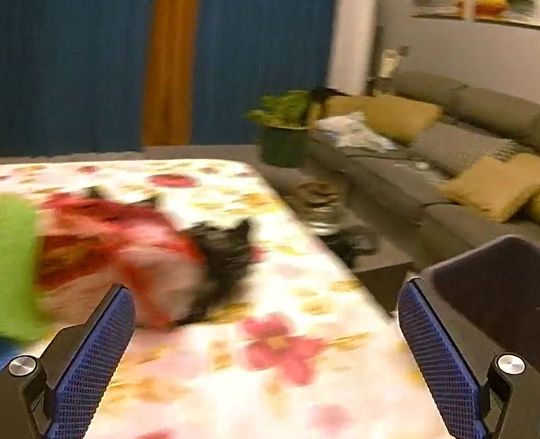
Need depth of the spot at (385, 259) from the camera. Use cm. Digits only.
112.8
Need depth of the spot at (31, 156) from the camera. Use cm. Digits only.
268.9
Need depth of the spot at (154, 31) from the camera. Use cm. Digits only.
269.1
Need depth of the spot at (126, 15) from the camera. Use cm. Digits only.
255.6
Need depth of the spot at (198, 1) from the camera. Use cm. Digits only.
270.7
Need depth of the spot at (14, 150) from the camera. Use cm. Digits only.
261.4
